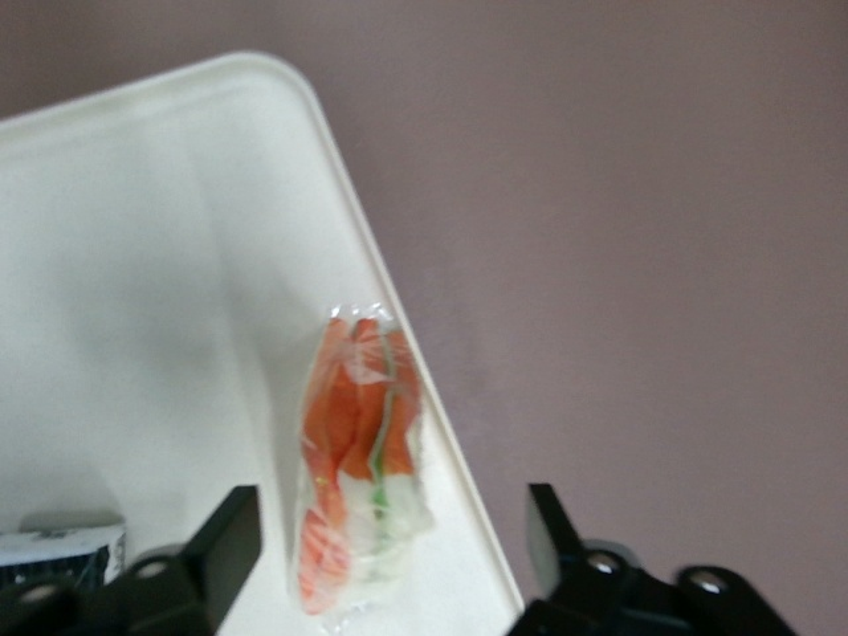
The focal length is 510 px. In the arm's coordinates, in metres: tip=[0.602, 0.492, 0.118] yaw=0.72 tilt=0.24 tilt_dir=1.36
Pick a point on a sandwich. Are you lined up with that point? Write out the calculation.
Sandwich: pixel (359, 451)
Spot straight below the gripper: (388, 470)
Gap right in the picture ≈ -0.010 m
Gap up in the picture ≈ 0.007 m
Picture right, in the arm's axes = (cos(yaw), sin(yaw)) = (cos(0.72), sin(0.72)) = (0.752, 0.659)
Picture up, in the arm's axes = (-sin(yaw), cos(yaw)) = (-0.659, 0.752)
Move = gap right · picture right + gap up · picture up = -0.010 · (0.752, 0.659) + 0.007 · (-0.659, 0.752) = (-0.012, -0.001) m
New position = tip + move = (0.602, 0.492) + (-0.012, -0.001) = (0.590, 0.491) m
Distance to move = √((-0.012)² + (-0.001)²) = 0.012 m
Lined up (within 0.02 m)? 0.012 < 0.02, so yes
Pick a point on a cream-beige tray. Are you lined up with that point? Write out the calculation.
Cream-beige tray: pixel (133, 265)
Spot straight below the gripper: (388, 470)
Gap right in the picture ≈ -0.117 m
Gap up in the picture ≈ 0.083 m
Picture right, in the arm's axes = (cos(yaw), sin(yaw)) = (cos(0.72), sin(0.72)) = (0.752, 0.659)
Picture up, in the arm's axes = (-sin(yaw), cos(yaw)) = (-0.659, 0.752)
Move = gap right · picture right + gap up · picture up = -0.117 · (0.752, 0.659) + 0.083 · (-0.659, 0.752) = (-0.143, -0.015) m
New position = tip + move = (0.602, 0.492) + (-0.143, -0.015) = (0.459, 0.477) m
Distance to move = √((-0.143)² + (-0.015)²) = 0.144 m
Lined up (within 0.02 m)? 0.144 ≥ 0.02, so no
